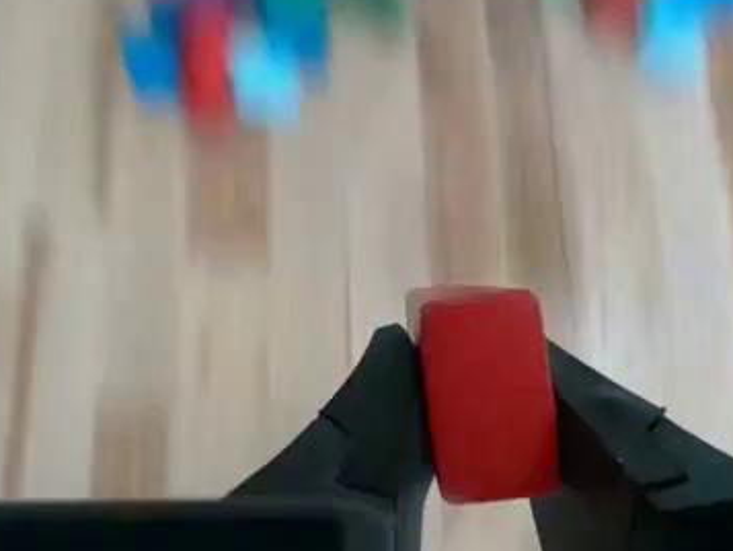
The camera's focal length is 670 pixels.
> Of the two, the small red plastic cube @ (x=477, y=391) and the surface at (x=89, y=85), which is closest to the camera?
small red plastic cube @ (x=477, y=391)
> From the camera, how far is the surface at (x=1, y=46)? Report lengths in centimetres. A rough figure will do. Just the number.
40
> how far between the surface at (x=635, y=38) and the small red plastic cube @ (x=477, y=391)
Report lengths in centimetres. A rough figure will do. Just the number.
38
